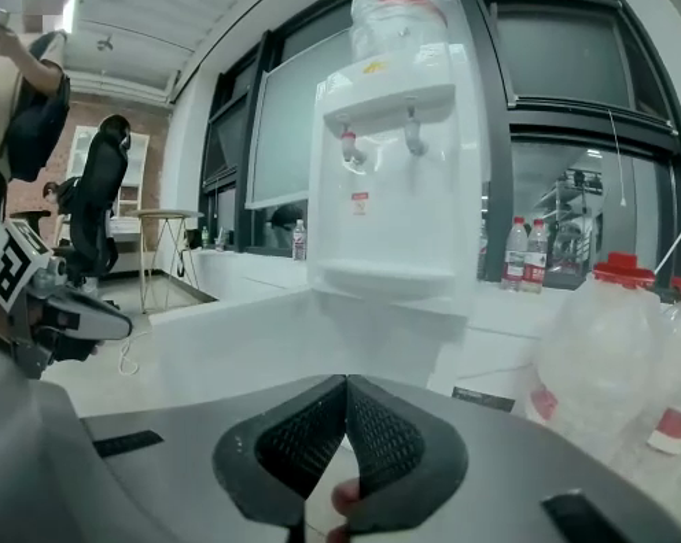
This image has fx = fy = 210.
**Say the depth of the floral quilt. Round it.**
I can't tell, because I don't see any floral quilt.

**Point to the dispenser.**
(393, 165)

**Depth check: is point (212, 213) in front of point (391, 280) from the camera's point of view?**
no

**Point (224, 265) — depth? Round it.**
Roughly 1.23 meters.

